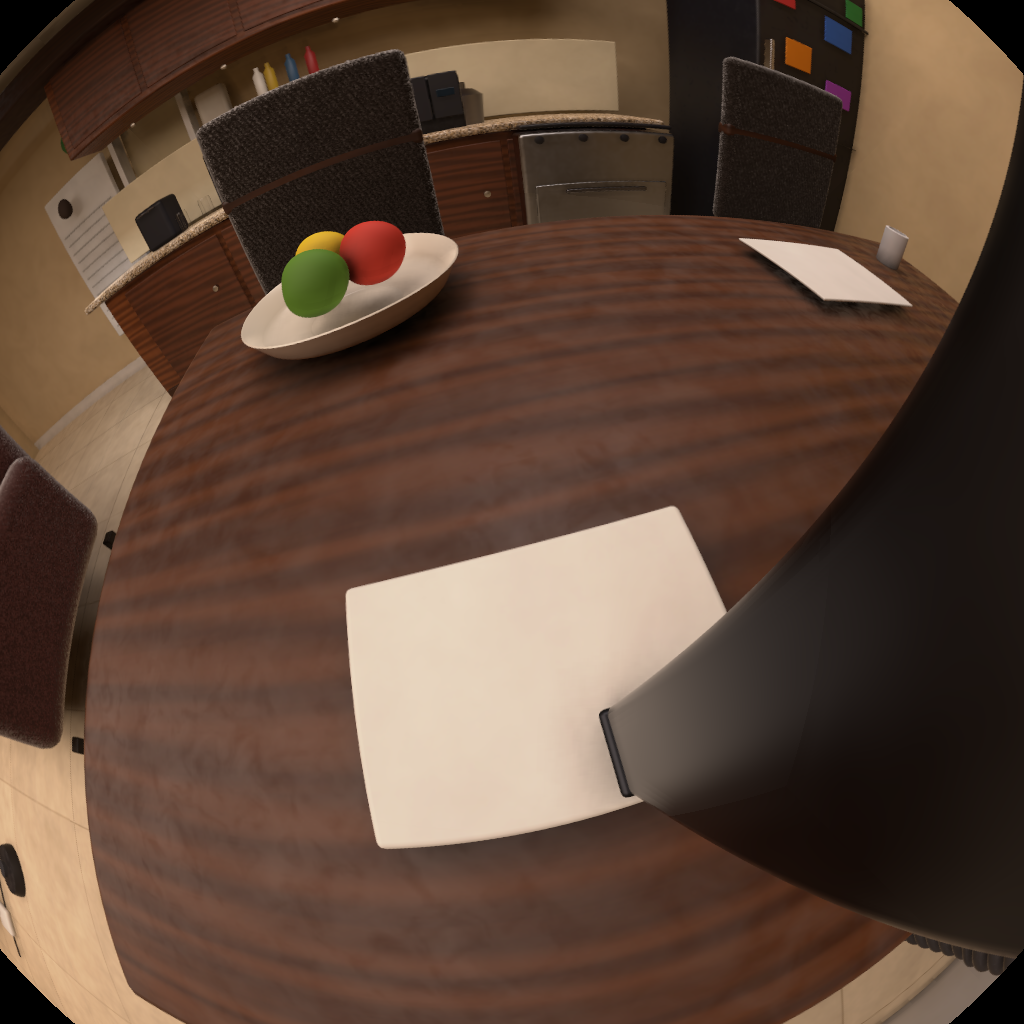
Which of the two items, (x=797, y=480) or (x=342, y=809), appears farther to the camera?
(x=797, y=480)

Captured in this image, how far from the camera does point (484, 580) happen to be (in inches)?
9.13

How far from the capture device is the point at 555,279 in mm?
489

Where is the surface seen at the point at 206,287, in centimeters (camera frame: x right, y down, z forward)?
(-169.0, -124.2, 155.2)

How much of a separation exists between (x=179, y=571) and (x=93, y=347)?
172.47 inches

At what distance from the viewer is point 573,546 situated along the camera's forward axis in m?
0.237

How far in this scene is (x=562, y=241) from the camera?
1.882ft

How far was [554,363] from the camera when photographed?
15.08 inches

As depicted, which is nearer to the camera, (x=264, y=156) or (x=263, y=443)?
(x=263, y=443)

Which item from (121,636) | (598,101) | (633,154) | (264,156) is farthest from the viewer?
(598,101)

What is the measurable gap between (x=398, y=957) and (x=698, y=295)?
2.337ft

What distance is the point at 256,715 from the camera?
22.5 centimetres

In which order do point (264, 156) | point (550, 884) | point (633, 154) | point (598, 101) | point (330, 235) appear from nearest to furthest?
1. point (550, 884)
2. point (330, 235)
3. point (264, 156)
4. point (633, 154)
5. point (598, 101)

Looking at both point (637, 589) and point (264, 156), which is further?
point (264, 156)

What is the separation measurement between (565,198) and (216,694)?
2.261 meters

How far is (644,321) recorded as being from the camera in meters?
0.414

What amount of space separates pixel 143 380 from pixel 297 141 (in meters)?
3.399

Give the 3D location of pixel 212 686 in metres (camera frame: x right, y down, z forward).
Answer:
(-0.236, 0.137, 0.238)

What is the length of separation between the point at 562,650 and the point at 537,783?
0.235 feet

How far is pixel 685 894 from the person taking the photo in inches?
5.59

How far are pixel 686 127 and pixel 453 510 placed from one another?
2.698 meters

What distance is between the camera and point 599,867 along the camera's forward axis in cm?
16.1

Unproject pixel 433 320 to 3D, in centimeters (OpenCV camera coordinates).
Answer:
(-9.7, -23.8, 45.9)
